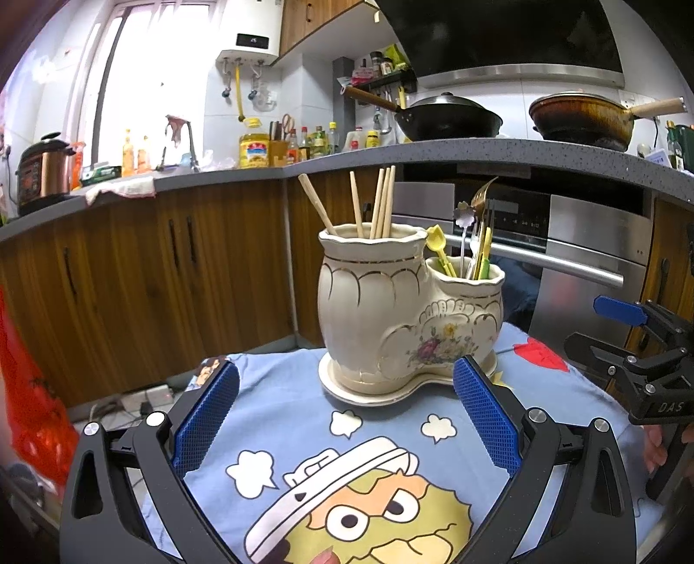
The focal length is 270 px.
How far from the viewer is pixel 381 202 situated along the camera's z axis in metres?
0.232

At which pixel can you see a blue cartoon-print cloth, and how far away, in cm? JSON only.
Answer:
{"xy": [391, 438], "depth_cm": 19.0}

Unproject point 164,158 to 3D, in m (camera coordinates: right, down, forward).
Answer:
(-0.757, -0.533, 0.823)

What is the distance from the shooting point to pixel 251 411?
8.32 inches

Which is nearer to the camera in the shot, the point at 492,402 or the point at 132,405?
the point at 492,402

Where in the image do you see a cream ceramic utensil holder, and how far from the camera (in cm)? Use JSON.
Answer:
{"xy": [391, 312], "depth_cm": 18.0}

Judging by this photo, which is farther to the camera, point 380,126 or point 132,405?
point 380,126

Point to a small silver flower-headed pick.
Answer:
(463, 226)

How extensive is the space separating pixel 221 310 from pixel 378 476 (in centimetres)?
88.3

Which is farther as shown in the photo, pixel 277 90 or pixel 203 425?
pixel 277 90

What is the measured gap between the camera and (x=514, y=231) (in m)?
0.396

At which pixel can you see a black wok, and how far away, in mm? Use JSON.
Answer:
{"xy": [447, 118], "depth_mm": 602}

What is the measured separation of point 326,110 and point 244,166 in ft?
1.832

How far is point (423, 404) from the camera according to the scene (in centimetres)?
22.6

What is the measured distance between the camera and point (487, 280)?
0.194 m

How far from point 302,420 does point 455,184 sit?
0.471 metres

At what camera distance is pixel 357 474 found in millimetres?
158

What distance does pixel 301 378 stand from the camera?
0.259m

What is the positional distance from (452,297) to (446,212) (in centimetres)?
34.6

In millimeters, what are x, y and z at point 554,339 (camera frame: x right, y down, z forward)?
(373, 95, 367)

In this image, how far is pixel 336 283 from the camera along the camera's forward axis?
18.8 cm
